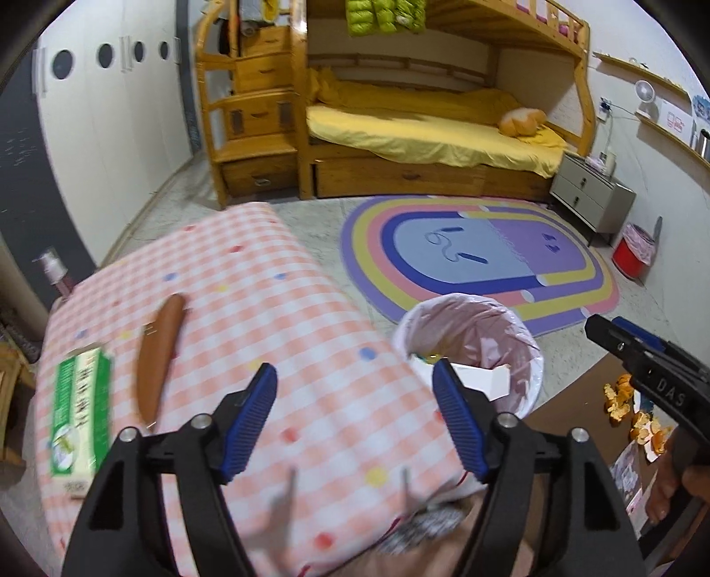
Say whether the spot at pixel (559, 196) is located less than 200 centimetres from the camera that shot this. True or false? true
Distance of the spot at pixel (305, 299) from the lens? Say it as you would aloud. twenty-seven centimetres
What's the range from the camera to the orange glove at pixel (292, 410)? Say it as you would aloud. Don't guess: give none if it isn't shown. none
